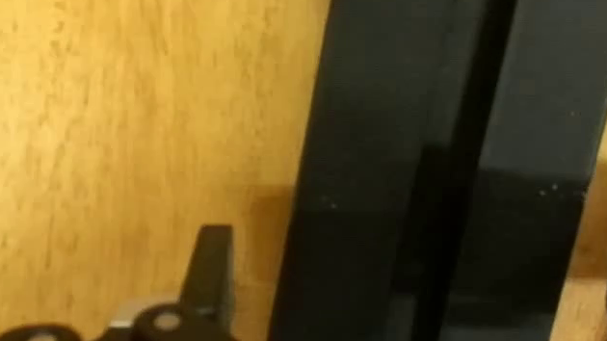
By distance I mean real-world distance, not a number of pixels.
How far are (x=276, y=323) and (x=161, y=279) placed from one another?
0.03m

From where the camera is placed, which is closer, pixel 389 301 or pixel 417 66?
pixel 417 66

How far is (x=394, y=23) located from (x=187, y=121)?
5.4 centimetres

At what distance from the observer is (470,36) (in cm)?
16.1

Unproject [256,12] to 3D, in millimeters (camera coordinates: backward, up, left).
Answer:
(-163, 37, 11)

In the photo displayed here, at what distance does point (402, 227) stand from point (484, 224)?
0.02 m

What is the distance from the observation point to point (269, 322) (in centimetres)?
16.4

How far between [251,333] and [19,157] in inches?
2.81

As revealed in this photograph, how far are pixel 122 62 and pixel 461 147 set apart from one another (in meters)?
0.08

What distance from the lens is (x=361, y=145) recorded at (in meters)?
0.15

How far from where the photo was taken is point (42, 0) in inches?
6.35

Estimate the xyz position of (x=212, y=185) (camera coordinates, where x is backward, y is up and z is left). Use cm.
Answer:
(-17.1, -0.4, 2.2)

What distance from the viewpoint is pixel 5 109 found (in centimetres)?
16.6

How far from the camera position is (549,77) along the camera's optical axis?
153mm

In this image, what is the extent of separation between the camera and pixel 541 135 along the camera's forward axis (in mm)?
155

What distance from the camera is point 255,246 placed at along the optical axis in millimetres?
174

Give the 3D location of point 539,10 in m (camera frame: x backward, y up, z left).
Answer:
(-0.150, 0.034, -0.050)

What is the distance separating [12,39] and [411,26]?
92mm

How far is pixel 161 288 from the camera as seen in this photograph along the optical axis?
0.578 feet
